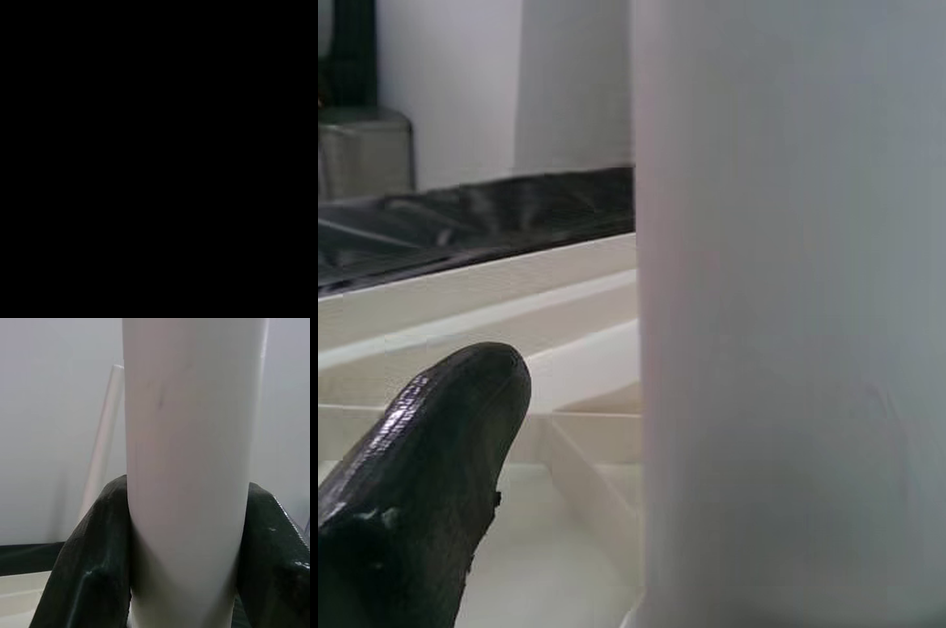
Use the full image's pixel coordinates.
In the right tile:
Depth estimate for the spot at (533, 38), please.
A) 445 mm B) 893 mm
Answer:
B
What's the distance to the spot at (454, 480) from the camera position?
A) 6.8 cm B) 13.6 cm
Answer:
A
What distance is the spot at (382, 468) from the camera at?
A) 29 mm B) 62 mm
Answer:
B
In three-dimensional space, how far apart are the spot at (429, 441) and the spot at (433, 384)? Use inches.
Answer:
0.5 in.
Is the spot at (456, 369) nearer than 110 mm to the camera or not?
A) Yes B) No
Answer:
A
